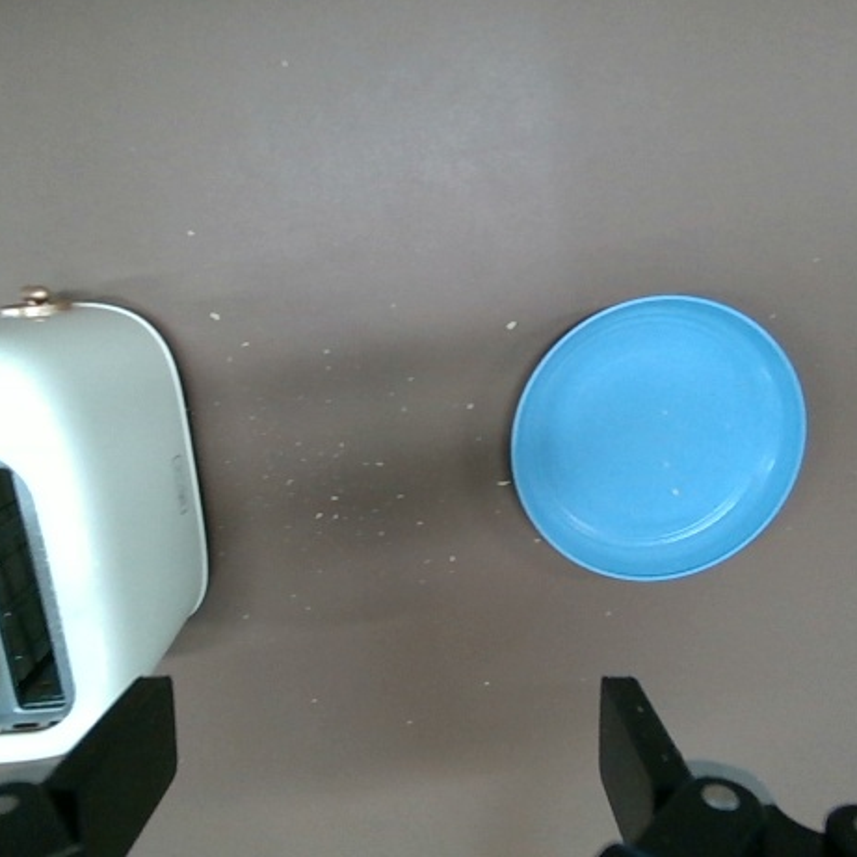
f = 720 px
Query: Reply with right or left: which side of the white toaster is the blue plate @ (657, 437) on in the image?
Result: right
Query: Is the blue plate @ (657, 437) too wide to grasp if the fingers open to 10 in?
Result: no
